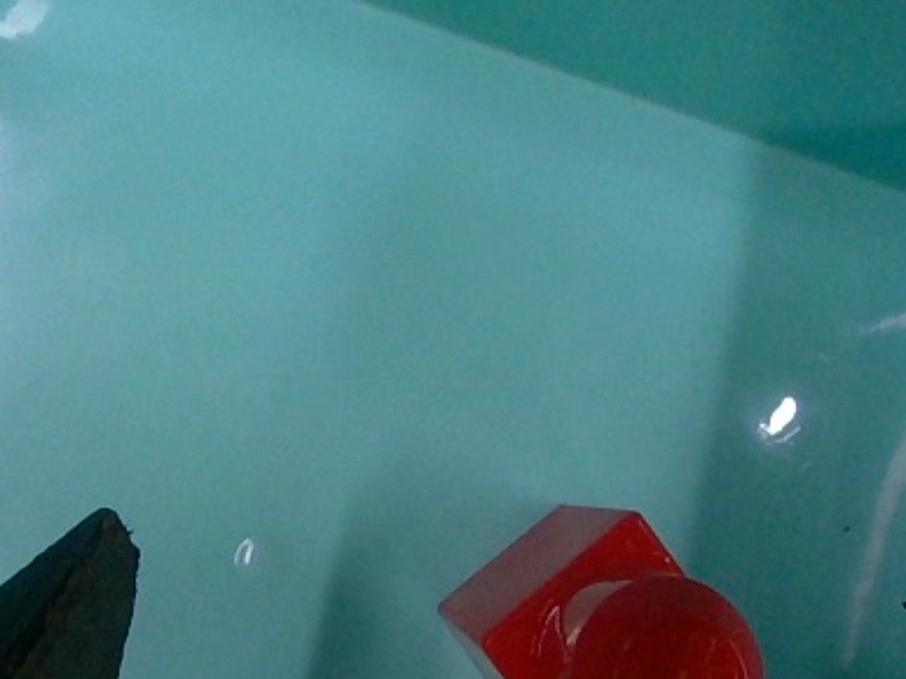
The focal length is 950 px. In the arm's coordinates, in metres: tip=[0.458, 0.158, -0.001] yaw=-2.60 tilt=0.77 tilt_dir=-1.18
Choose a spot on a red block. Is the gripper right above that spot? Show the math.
Red block: pixel (605, 647)
Going straight down, the gripper lands at: (421, 521)
Error right in the image ≈ 0.015 m
Error up in the image ≈ -0.015 m
Image right, in the arm's axes = (cos(yaw), sin(yaw)) = (cos(-2.60), sin(-2.60)) = (-0.857, -0.516)
Image up, in the arm's axes = (-sin(yaw), cos(yaw)) = (0.516, -0.857)
Move = error right * image right + error up * image up = 0.015 * (-0.857, -0.516) + (-0.015) * (0.516, -0.857) = (-0.021, 0.005) m
Target = tip + move = (0.458, 0.158) + (-0.021, 0.005) = (0.437, 0.163) m
Length of the move = sqrt((-0.021)^2 + 0.005^2) = 0.022 m
Lined up (within 0.02 m)? 0.022 >= 0.02, so no
